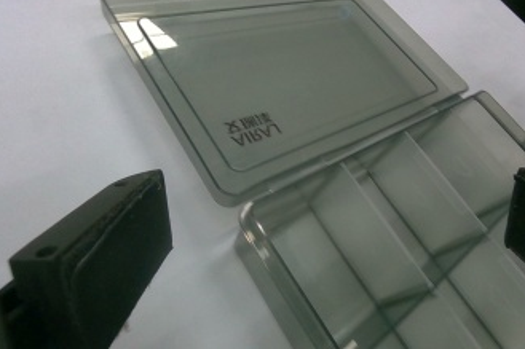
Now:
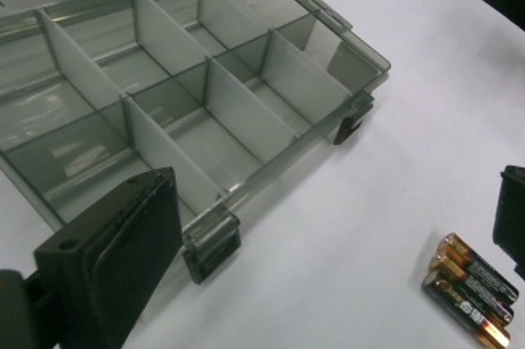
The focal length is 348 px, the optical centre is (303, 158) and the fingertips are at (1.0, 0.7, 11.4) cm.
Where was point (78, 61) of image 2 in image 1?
[368, 217]
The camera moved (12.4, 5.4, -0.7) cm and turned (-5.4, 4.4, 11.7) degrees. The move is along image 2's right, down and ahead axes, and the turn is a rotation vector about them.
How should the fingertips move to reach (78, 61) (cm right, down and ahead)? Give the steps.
Match in image 1: (368, 217)
Lens distortion: small
Corrected for the turn = (368, 217) rotated by (5.4, -4.4, -11.7) degrees = (347, 172)
Parallax in x = 347 − 78 = 269 px
Pixels from centre = 347 − 303 = 44 px
Depth = (focal length × move right − pixels from centre × move ahead) / parallax = (348 × 12.4 − 44 × (-0.7)) / 269 = (4315.2 − (-30.8)) / 269 = 4346 / 269 = 16.2 cm
Right of the camera ≈ -10.6 cm
Down from the camera ≈ -4.6 cm
Offset = (right, down, depth) − fingertips = (-10.6, -4.6, 16.2) − (1.0, 0.7, 11.4) = (-11.6, -5.3, 4.8) cm
Between the fingers? no
